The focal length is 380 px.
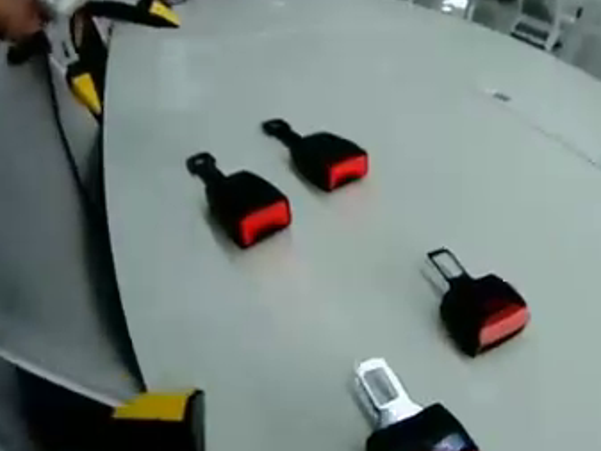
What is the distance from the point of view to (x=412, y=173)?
367 millimetres

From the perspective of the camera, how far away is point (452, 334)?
0.227 m

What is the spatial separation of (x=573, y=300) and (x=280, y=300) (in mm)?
227

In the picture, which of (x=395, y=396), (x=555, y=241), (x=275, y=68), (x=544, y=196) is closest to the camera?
(x=395, y=396)

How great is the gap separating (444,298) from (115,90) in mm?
641

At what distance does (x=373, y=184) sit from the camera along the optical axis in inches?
14.01

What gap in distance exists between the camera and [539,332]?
219mm

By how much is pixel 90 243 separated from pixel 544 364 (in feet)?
1.286

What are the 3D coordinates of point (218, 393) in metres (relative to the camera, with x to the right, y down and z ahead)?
(-0.053, 0.097, 0.206)

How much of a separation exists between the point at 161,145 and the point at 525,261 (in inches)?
16.04

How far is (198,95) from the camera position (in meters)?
0.539

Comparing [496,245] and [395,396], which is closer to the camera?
[395,396]

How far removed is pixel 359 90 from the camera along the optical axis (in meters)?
0.540

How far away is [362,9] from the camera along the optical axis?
1.147 metres

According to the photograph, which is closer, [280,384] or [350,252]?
[280,384]

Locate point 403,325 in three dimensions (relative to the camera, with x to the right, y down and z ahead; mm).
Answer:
(67, 66, 236)

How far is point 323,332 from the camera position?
236 millimetres

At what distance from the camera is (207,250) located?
295 millimetres

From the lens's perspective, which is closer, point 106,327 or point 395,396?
point 395,396

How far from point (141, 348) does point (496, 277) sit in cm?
25.0

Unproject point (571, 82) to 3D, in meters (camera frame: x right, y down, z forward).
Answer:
(0.633, -0.364, 0.696)

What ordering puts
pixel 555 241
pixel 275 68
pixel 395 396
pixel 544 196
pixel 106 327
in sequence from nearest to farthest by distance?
pixel 395 396, pixel 106 327, pixel 555 241, pixel 544 196, pixel 275 68

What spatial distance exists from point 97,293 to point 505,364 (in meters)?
0.311
